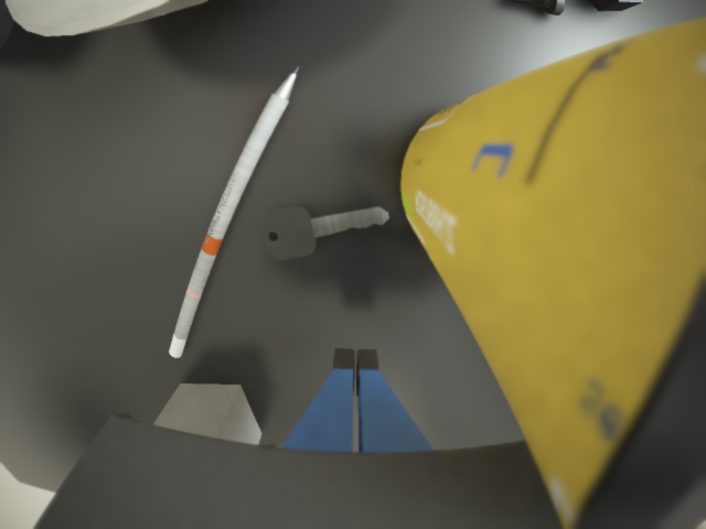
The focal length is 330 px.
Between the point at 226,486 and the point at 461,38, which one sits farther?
the point at 461,38

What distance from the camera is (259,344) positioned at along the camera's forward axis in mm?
149

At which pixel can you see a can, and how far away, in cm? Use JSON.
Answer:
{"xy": [586, 266], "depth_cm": 1.7}

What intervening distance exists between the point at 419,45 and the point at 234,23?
0.074 metres

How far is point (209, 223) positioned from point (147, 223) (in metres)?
0.034

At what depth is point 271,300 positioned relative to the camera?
0.140 metres

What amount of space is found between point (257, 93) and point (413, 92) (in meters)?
0.059

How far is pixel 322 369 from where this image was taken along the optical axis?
0.153 m

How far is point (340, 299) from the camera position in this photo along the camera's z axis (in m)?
0.139

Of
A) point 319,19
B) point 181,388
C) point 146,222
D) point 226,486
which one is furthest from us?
point 181,388

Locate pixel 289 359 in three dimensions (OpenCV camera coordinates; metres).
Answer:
(-0.031, 0.046, 0.151)

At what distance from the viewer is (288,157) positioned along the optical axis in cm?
11.9

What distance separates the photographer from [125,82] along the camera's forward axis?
0.350 feet

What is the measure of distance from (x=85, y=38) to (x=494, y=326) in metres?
0.202

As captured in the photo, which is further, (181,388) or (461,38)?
(181,388)

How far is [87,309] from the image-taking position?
0.148 metres

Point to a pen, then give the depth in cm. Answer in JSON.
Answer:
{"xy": [230, 208], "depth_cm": 12.0}

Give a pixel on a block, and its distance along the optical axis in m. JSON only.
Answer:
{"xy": [211, 412], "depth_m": 0.138}

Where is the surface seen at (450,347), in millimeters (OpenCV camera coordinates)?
(46, 39, 146)

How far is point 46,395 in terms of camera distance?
0.184 m

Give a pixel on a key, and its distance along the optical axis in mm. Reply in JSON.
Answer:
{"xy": [307, 228], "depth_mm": 125}
